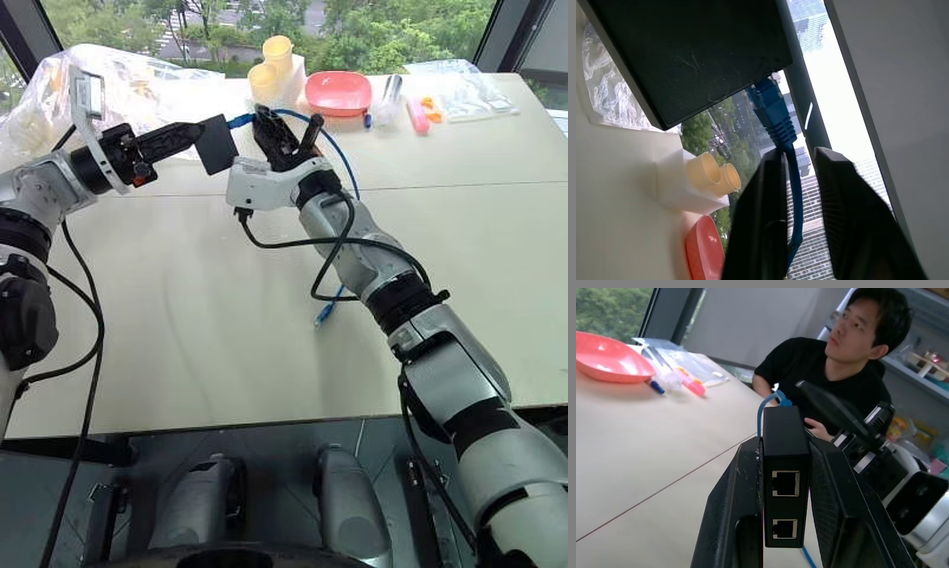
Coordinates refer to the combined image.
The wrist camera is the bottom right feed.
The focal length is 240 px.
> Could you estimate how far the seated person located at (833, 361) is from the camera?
Approx. 0.838 m.
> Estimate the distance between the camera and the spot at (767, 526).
Approx. 0.095 m.
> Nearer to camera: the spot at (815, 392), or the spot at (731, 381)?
The spot at (815, 392).
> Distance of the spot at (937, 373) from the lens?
Approx. 1.321 m.
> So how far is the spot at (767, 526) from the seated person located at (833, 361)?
Approx. 0.833 m.
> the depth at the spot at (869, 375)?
Approx. 0.848 m.
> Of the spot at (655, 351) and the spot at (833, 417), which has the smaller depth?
The spot at (833, 417).
